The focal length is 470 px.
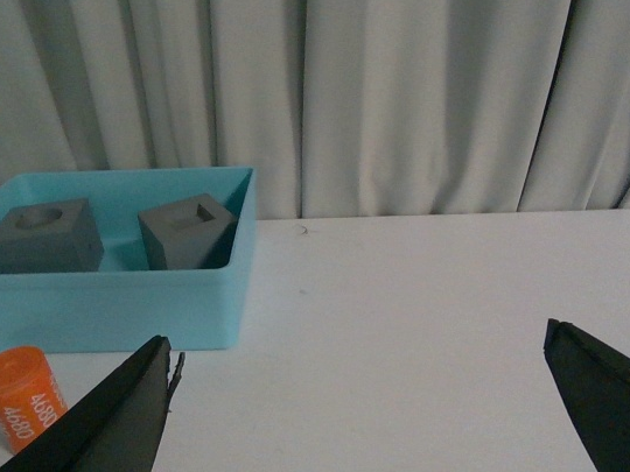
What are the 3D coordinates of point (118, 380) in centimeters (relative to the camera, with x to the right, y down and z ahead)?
(-3.5, 2.6, 8.1)

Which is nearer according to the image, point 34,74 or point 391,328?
point 391,328

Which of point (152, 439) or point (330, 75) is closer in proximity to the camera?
point (152, 439)

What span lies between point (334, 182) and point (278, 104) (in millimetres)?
136

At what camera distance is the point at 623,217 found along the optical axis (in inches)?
27.11

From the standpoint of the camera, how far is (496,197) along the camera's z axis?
68.8 centimetres

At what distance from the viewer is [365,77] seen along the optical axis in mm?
564

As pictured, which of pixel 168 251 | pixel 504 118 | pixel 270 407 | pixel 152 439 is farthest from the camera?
pixel 504 118

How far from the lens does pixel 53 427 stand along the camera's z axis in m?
0.070

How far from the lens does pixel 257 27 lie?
0.542 metres

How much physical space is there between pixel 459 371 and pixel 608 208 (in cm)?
44.6

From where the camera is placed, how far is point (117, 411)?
74 mm

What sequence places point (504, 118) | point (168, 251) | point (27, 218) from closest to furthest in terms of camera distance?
point (168, 251) < point (27, 218) < point (504, 118)

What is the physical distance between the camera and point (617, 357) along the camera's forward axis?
8.5cm

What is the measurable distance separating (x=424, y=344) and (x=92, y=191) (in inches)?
18.25

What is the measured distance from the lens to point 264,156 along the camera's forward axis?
63.9cm

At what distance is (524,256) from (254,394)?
391mm

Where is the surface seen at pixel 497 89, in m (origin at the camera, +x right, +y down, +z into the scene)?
(0.227, -0.183, 0.581)

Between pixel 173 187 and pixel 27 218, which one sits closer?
pixel 27 218

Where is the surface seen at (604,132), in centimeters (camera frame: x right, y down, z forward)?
(38.2, -13.7, 61.8)

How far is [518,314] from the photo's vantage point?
0.510m

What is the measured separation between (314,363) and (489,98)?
1.298 ft

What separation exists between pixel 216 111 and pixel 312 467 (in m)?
0.434
